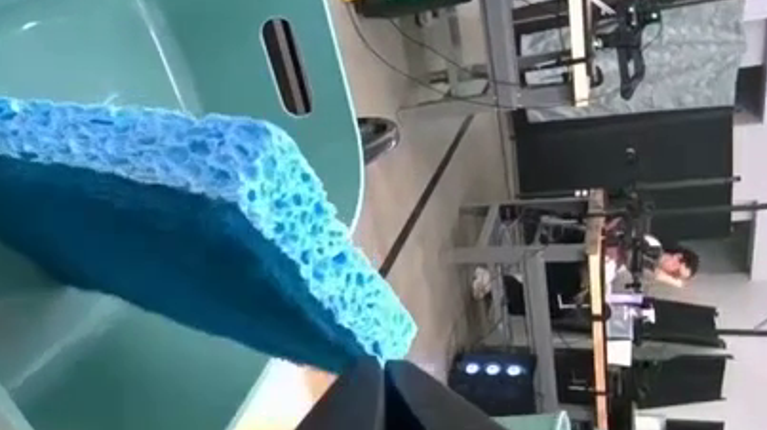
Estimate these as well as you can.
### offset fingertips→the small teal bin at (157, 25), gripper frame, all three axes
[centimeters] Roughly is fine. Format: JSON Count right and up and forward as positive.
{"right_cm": -7, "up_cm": 6, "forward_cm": 11}

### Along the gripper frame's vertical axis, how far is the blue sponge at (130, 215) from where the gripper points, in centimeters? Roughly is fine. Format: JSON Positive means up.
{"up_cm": 3}

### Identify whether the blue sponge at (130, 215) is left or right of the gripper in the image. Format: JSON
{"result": "left"}

